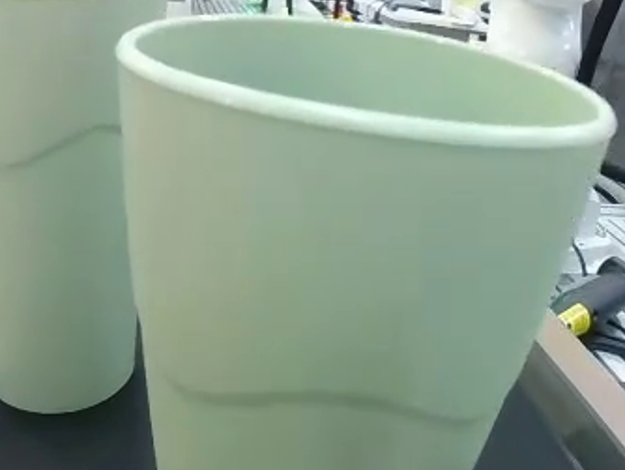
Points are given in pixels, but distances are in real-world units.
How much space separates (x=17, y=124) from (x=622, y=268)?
0.62 metres

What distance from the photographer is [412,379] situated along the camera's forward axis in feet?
0.31

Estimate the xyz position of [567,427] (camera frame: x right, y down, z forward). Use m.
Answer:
(0.109, 0.081, 0.265)

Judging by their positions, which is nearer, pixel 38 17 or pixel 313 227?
pixel 313 227

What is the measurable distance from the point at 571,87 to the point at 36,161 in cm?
14.7

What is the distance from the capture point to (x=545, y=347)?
0.32 metres

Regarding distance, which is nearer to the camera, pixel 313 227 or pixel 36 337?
pixel 313 227

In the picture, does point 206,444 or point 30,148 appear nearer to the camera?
point 206,444

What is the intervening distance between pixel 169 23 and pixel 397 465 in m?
0.09

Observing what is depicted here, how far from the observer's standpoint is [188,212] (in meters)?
0.09

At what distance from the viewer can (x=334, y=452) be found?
10.2cm

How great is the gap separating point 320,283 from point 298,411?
0.02m

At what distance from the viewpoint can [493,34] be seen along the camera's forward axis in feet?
2.33

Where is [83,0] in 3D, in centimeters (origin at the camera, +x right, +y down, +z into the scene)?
(-6.3, -6.5, 17.1)

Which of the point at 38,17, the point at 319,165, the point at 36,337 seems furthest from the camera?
the point at 36,337

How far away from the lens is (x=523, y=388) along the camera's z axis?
11.46 inches

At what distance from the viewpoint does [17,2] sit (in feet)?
0.53

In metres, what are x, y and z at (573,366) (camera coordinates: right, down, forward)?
(0.128, 0.063, 0.310)

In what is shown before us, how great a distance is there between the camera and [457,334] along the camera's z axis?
0.306ft

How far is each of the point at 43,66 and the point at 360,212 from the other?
132 millimetres

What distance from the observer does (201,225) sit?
87mm

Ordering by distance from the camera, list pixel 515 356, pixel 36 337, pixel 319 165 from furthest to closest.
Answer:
pixel 36 337 > pixel 515 356 > pixel 319 165
